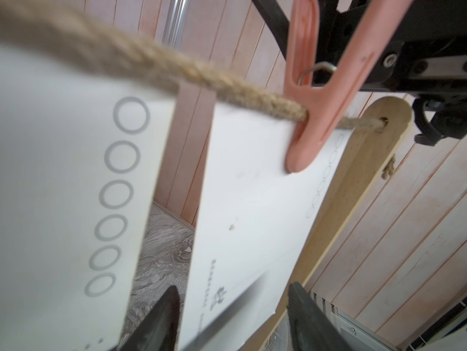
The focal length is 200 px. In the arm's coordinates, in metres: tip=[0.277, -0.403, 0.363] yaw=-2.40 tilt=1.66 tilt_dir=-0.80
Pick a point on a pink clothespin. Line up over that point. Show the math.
Pink clothespin: pixel (327, 100)
Where the gripper would land: (234, 290)
Offset right in the image ≈ 0.000 m
Offset up in the image ≈ -0.003 m
Image right, in the arm's axes = (cos(yaw), sin(yaw)) = (cos(-2.40), sin(-2.40)) = (-0.737, -0.675)
Image up, in the arm's axes = (-sin(yaw), cos(yaw)) = (0.675, -0.737)
Move = offset right * image right + offset up * image up = 0.000 * (-0.737, -0.675) + (-0.003) * (0.675, -0.737) = (-0.002, 0.002) m
New position = tip + move = (0.277, -0.403) + (-0.002, 0.002) = (0.275, -0.401) m
Distance to move = sqrt((-0.002)^2 + 0.002^2) = 0.003 m
Lined up to begin with (within 0.02 m)? 0.003 < 0.02, so yes
